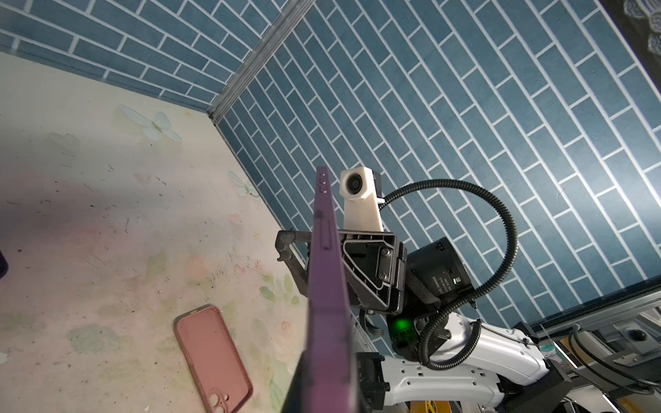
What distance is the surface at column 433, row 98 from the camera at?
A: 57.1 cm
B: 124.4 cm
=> A
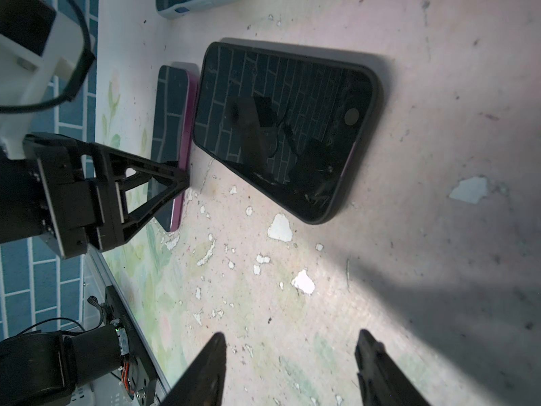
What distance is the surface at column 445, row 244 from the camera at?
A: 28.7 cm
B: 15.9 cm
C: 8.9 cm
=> C
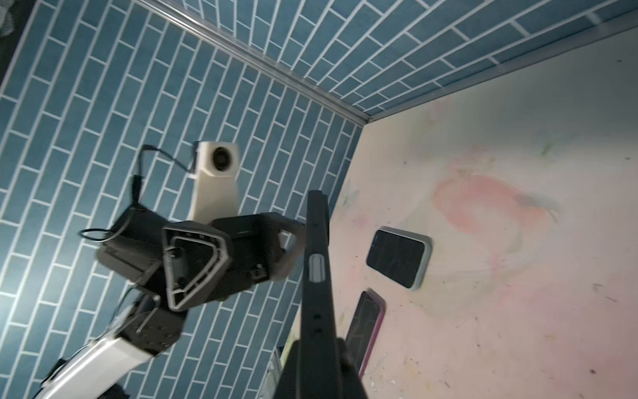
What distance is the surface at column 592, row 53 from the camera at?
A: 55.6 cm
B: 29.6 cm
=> B
